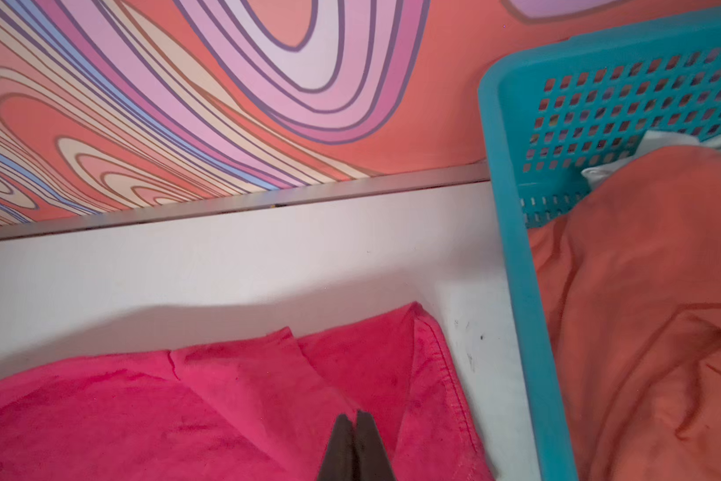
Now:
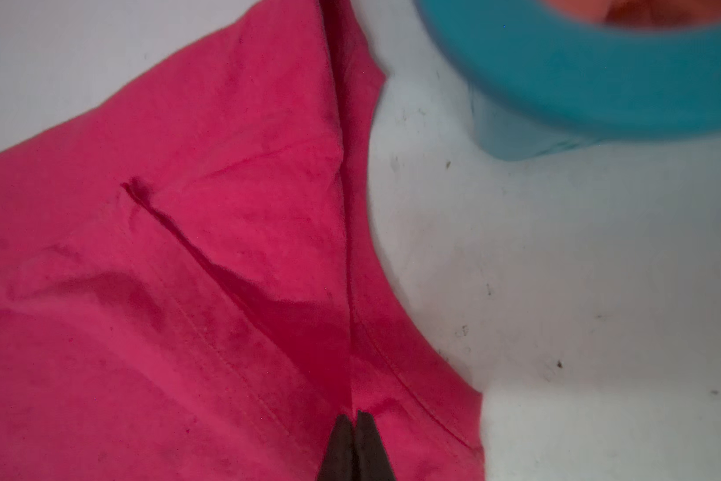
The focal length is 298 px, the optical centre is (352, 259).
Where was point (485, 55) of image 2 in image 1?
moved
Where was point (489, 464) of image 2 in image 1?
out of view
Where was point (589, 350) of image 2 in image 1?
out of view
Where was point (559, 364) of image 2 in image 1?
out of view
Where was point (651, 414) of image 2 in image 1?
out of view
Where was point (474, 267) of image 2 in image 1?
out of view
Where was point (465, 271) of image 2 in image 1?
out of view
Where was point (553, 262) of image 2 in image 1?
out of view
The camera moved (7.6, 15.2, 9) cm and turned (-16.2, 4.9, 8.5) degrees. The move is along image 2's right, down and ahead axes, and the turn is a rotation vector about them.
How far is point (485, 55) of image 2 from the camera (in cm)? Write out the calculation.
Match in image 1: it moved, so can't triangulate
Depth ~ 4.3 cm
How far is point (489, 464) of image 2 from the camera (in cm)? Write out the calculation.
Match in image 1: out of view, so can't triangulate
Depth ~ 13.0 cm
